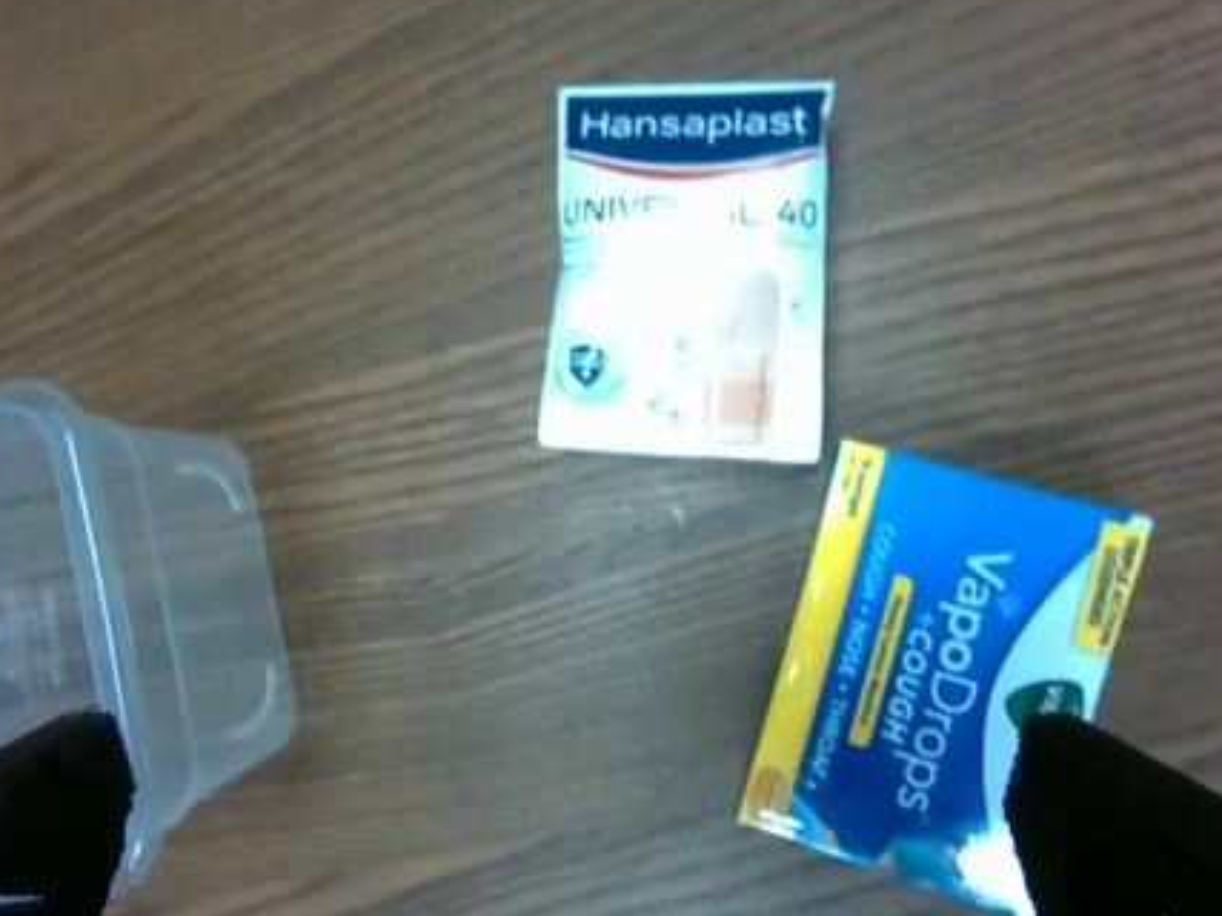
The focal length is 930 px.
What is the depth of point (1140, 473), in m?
0.26
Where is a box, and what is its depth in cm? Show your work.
Position in the image: (974, 571)
Endpoints: (890, 868), (997, 482)
Span in the image = sqrt((997 - 890)^2 + (868 - 482)^2) = 401 px
Physical span: about 10.7 cm
Distance = focal length * physical span / span in the image = 930 * 10.7 / 401 = 24.8 cm
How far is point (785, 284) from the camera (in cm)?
25.2
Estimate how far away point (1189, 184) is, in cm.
26.6
